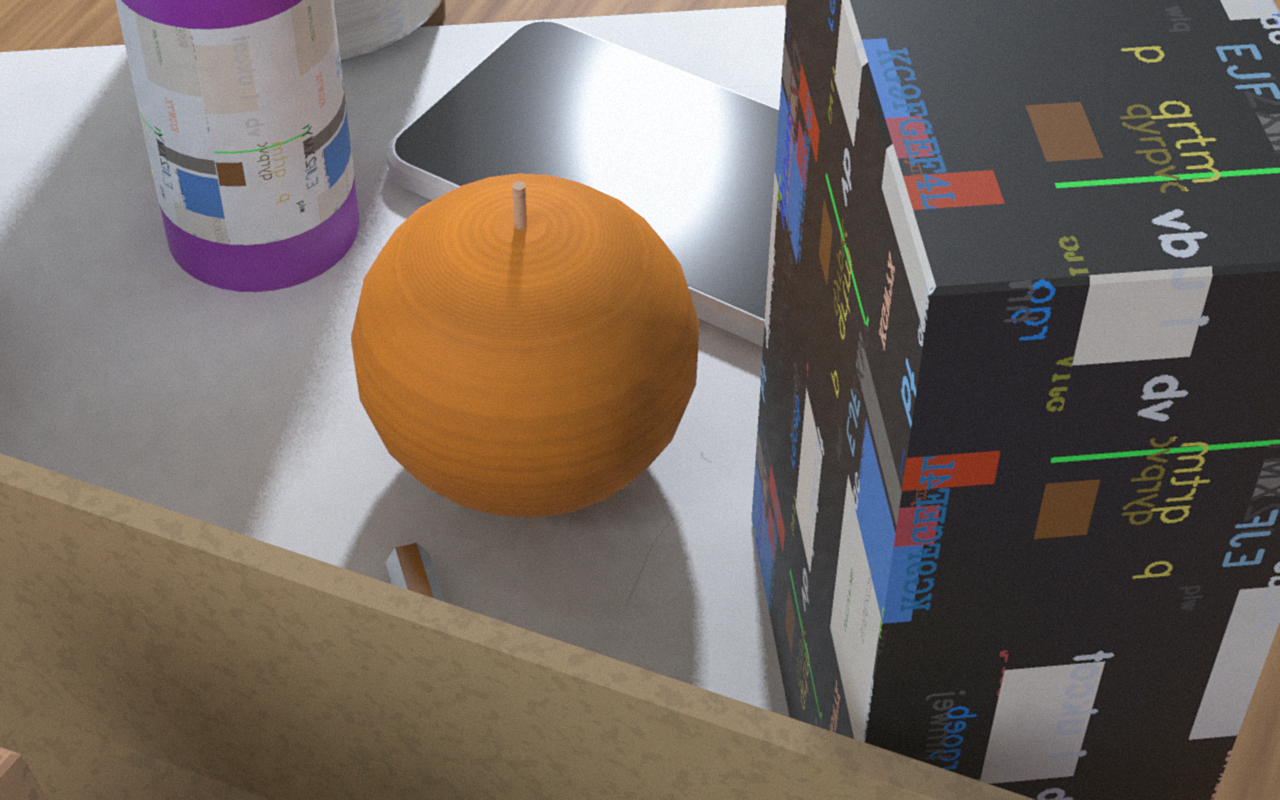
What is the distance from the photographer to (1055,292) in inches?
10.09

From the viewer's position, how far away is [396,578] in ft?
1.385

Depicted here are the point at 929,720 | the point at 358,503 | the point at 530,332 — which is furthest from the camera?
the point at 358,503

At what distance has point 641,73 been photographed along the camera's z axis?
20.96 inches

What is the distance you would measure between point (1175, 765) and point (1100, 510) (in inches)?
2.77

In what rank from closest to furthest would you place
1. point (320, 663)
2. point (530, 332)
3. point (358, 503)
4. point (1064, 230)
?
point (1064, 230) < point (320, 663) < point (530, 332) < point (358, 503)

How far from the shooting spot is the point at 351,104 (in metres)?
0.536

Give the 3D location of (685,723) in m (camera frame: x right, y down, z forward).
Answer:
(0.007, 0.049, 0.318)

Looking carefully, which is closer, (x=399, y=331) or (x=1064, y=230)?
(x=1064, y=230)

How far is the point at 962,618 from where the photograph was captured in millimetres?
303

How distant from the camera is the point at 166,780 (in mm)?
392

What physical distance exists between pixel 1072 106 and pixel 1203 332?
3.6 cm

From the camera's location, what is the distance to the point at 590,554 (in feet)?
1.424

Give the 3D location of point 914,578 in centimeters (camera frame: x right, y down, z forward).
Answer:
(3.9, 2.5, 29.5)

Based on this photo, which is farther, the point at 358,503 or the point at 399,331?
the point at 358,503

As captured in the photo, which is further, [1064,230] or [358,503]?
[358,503]

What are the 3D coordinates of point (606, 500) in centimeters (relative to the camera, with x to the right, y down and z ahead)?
(-0.7, 2.1, 44.4)

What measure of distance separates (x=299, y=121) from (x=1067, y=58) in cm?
21.9

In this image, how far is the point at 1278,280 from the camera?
0.259 metres

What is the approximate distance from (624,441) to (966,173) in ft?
0.494

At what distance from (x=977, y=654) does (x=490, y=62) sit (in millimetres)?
272

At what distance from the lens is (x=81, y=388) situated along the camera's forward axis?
1.529ft

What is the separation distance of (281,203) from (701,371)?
4.01 inches
